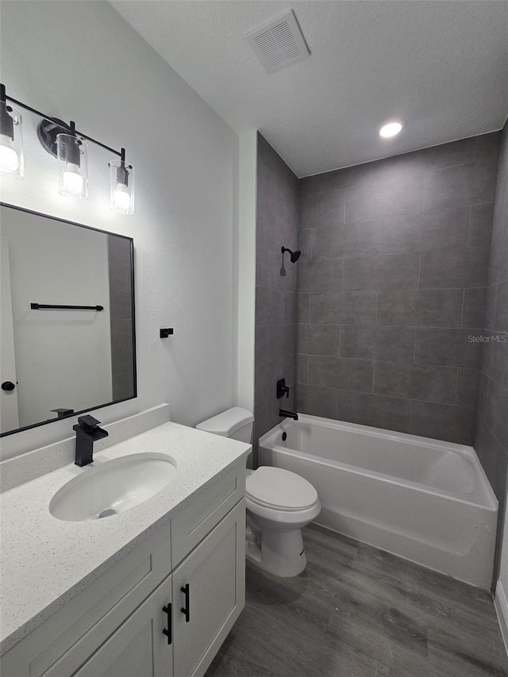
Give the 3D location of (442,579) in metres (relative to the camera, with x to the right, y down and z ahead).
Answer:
(1.07, 1.38, 1.64)

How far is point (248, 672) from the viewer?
120 centimetres

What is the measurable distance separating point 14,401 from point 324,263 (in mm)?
2404

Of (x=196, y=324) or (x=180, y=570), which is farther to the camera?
(x=196, y=324)

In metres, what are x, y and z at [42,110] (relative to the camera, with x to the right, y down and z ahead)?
(-0.75, -0.81, 1.02)

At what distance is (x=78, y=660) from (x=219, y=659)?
92 cm

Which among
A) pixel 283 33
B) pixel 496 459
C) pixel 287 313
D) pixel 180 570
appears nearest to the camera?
pixel 180 570

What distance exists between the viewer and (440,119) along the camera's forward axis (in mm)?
1873

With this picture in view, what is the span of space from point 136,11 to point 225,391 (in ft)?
6.61

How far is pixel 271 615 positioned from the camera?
1438mm

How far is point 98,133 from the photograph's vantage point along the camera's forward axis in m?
1.20

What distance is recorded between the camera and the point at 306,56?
1.43 meters

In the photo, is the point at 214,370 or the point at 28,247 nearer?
the point at 28,247

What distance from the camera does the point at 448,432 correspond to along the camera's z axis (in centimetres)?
226

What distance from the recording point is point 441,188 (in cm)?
218

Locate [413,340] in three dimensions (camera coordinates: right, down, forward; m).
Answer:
(1.29, 0.02, 2.34)

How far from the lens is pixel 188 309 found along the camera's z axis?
5.67 ft

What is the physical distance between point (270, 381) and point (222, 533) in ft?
4.40

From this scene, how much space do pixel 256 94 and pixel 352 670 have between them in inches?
114

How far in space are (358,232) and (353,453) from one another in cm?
190

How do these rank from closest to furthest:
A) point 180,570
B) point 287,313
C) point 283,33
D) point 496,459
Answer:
point 180,570
point 283,33
point 496,459
point 287,313

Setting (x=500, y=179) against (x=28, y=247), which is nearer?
(x=28, y=247)

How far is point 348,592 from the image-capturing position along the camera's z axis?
1562 mm
